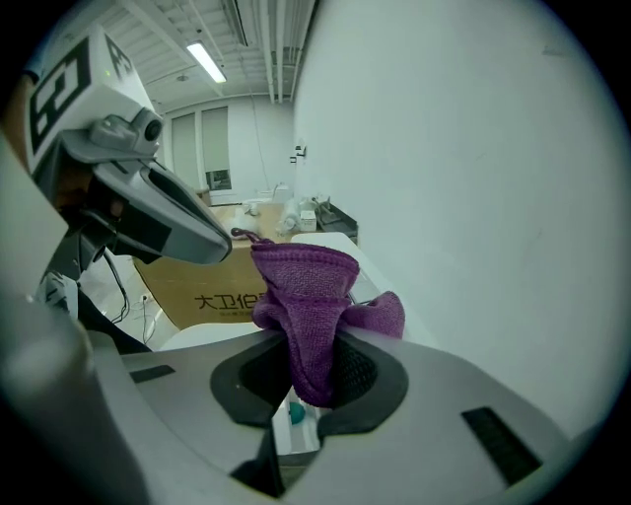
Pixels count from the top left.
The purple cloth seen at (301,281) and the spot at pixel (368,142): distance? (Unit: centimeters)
The distance is about 46.1 cm.

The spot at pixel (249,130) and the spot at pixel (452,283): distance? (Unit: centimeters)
The distance is about 415.9 cm.

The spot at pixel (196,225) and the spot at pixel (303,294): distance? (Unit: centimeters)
The distance is about 8.6 cm.

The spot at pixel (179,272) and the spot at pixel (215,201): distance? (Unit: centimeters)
The distance is about 374.9 cm.

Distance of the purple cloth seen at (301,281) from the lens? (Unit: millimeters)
Maybe 85 mm.

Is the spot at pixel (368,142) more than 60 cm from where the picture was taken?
No

